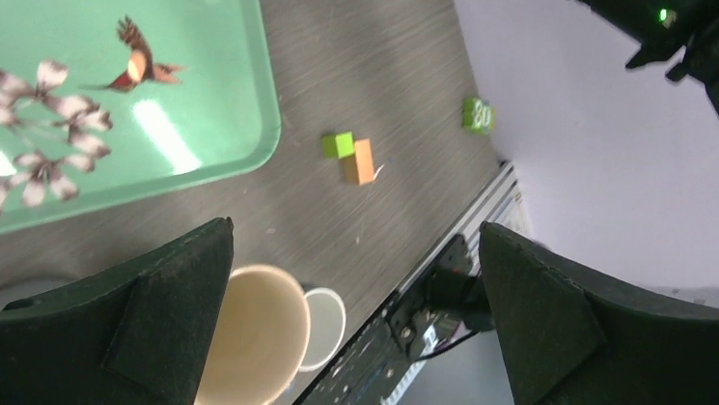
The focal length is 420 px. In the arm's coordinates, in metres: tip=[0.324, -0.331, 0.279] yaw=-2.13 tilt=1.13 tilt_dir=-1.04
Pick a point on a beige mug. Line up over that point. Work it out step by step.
Beige mug: pixel (258, 347)
Spot straight below the gripper: (131, 212)
Error right in the picture ≈ 0.058 m
Error up in the picture ≈ -0.097 m
Picture right, in the arm's axes = (cos(yaw), sin(yaw)) = (cos(-2.13), sin(-2.13)) = (-0.531, -0.848)
Picture up, in the arm's axes = (-sin(yaw), cos(yaw)) = (0.848, -0.531)
Move = error right · picture right + error up · picture up = 0.058 · (-0.531, -0.848) + (-0.097) · (0.848, -0.531) = (-0.113, 0.002) m
Goal = tip + move = (0.324, -0.331) + (-0.113, 0.002) = (0.211, -0.329) m
Length of the move = √((-0.113)² + 0.002²) = 0.113 m
Lined up before moving (within 0.02 m)? 0.113 ≥ 0.02, so no
